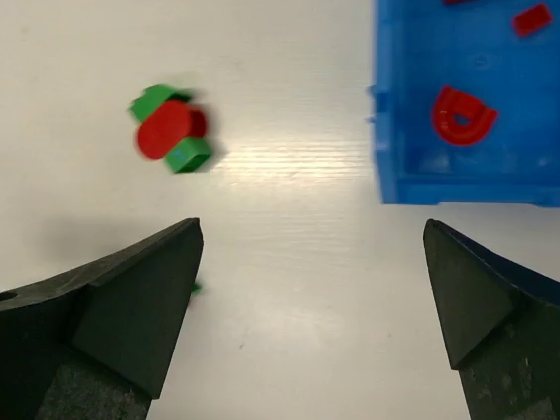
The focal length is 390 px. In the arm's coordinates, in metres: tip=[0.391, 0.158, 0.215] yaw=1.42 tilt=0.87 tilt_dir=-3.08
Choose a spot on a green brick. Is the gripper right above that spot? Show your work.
Green brick: pixel (193, 151)
Going straight down, the gripper lands at: (376, 194)
Gap right in the picture ≈ -0.159 m
Gap up in the picture ≈ 0.037 m
Picture right, in the arm's axes = (cos(yaw), sin(yaw)) = (cos(1.42), sin(1.42)) = (0.150, 0.989)
Picture up, in the arm's axes = (-sin(yaw), cos(yaw)) = (-0.989, 0.150)
Move = gap right * picture right + gap up * picture up = -0.159 * (0.150, 0.989) + 0.037 * (-0.989, 0.150) = (-0.060, -0.152) m
Goal = tip + move = (0.391, 0.158) + (-0.060, -0.152) = (0.331, 0.006) m
Length of the move = sqrt((-0.060)^2 + (-0.152)^2) = 0.163 m
Lined up (within 0.02 m)? 0.163 >= 0.02, so no
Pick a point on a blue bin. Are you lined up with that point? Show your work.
Blue bin: pixel (559, 147)
Going straight down, the gripper lands at: (376, 194)
Gap right in the picture ≈ 0.146 m
Gap up in the picture ≈ 0.039 m
Picture right, in the arm's axes = (cos(yaw), sin(yaw)) = (cos(1.42), sin(1.42)) = (0.150, 0.989)
Picture up, in the arm's axes = (-sin(yaw), cos(yaw)) = (-0.989, 0.150)
Move = gap right * picture right + gap up * picture up = 0.146 * (0.150, 0.989) + 0.039 * (-0.989, 0.150) = (-0.017, 0.150) m
Goal = tip + move = (0.391, 0.158) + (-0.017, 0.150) = (0.374, 0.308) m
Length of the move = sqrt((-0.017)^2 + 0.150^2) = 0.151 m
Lined up (within 0.02 m)? 0.151 >= 0.02, so no
